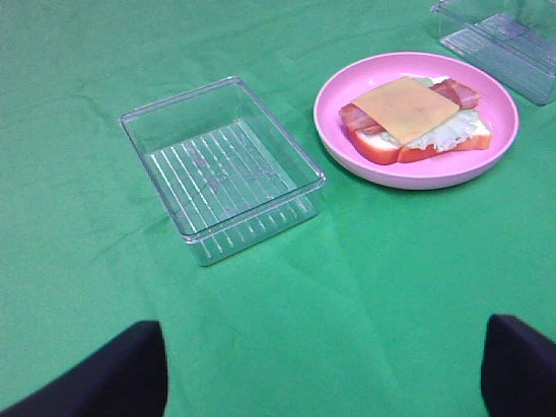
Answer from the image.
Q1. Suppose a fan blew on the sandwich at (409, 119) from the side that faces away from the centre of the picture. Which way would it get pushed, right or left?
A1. left

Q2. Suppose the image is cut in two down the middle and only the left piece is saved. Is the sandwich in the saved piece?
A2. no

